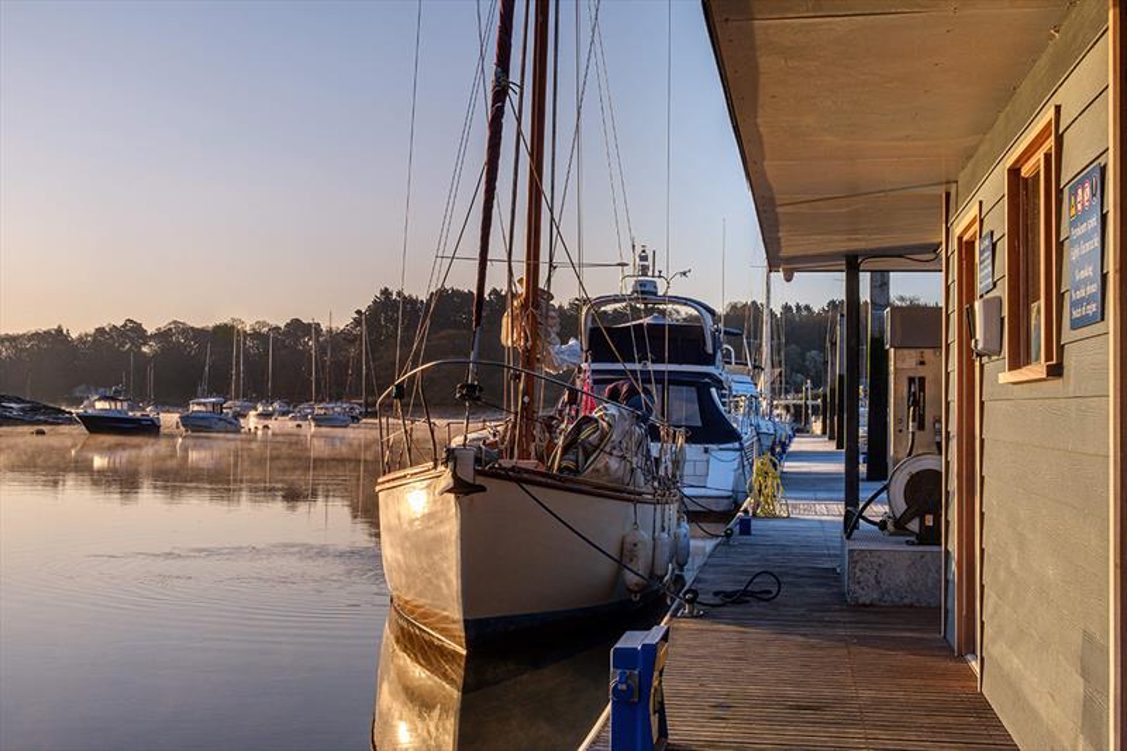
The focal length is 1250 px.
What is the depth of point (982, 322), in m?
6.172
